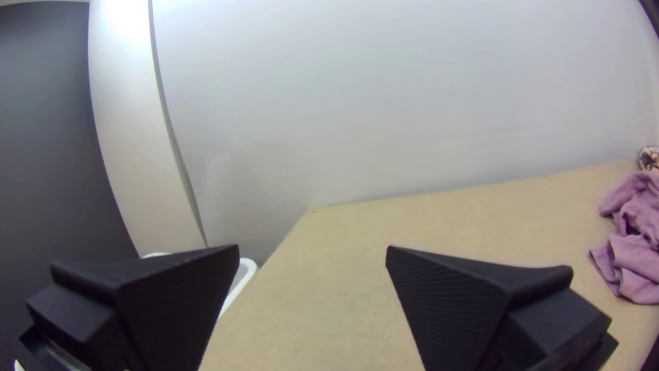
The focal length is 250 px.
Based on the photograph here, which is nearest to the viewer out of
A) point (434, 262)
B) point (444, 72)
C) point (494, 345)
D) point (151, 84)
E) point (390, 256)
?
point (494, 345)

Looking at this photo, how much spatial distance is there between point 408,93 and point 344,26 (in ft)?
0.673

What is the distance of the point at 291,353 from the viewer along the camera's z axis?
188 mm

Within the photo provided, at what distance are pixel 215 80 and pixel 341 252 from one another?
0.531 m

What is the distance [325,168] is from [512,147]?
0.465 metres

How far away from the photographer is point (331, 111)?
549 mm

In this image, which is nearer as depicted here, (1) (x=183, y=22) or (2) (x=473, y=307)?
(2) (x=473, y=307)

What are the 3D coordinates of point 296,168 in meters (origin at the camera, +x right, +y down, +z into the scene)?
(-0.081, -0.041, 0.607)

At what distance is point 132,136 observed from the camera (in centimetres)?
66.9

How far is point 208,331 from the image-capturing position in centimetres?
7.1

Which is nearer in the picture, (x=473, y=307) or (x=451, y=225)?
(x=473, y=307)

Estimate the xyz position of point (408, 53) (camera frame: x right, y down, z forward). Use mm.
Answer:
(177, -286, 476)

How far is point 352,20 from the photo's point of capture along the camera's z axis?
468 mm

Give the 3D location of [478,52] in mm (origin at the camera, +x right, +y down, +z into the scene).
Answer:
(343, -299, 439)

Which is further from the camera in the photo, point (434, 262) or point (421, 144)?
point (421, 144)

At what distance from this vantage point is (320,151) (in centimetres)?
58.1

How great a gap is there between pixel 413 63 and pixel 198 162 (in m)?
0.628

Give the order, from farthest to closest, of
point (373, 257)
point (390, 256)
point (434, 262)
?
point (373, 257) > point (390, 256) > point (434, 262)

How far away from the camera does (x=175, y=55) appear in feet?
1.814

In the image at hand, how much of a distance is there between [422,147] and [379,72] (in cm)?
19.0

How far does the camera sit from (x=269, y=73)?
53.8 centimetres

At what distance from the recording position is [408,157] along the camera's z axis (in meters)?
0.544

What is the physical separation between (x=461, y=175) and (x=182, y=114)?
75.6 cm
